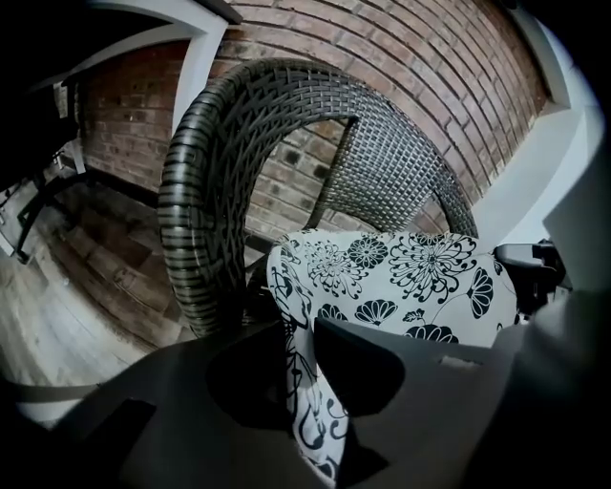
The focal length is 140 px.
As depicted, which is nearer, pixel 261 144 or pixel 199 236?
pixel 199 236

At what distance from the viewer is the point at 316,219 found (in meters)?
0.29

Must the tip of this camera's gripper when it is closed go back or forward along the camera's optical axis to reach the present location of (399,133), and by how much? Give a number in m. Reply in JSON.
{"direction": "forward", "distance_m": 0.113}

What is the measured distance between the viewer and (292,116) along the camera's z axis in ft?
0.39

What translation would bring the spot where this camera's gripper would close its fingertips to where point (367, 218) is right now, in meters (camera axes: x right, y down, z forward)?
(0.142, -0.121, 0.218)

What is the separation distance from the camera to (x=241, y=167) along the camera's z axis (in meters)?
0.08

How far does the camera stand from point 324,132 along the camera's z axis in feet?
1.05

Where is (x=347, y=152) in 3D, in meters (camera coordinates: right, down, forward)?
(0.073, -0.164, 0.220)

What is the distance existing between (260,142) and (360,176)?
0.741 ft

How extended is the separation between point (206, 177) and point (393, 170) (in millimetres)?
347

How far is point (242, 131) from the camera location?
6.9cm

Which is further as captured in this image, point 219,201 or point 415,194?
point 415,194

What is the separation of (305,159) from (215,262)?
1.341 ft

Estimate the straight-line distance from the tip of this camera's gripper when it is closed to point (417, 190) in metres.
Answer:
0.37

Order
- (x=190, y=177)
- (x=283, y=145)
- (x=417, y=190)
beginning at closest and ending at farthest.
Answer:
(x=190, y=177), (x=417, y=190), (x=283, y=145)

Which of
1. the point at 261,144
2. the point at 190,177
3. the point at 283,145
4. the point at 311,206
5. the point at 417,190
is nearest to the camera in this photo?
the point at 190,177

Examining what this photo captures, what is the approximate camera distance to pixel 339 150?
0.724ft

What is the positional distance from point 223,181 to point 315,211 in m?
0.23

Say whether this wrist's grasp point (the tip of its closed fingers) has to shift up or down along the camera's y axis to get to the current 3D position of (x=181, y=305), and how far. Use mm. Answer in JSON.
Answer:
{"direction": "up", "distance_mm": 28}

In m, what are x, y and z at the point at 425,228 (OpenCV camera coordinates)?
(0.501, -0.073, 0.496)

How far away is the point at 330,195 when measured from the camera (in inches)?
10.40

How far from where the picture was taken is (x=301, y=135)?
329 millimetres

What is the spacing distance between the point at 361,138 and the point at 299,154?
20.7 cm

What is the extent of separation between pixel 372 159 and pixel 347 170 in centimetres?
6.5

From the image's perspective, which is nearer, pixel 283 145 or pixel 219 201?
pixel 219 201

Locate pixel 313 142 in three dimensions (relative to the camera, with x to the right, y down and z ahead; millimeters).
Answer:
(23, -281, 341)

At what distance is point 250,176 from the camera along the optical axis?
10.0cm
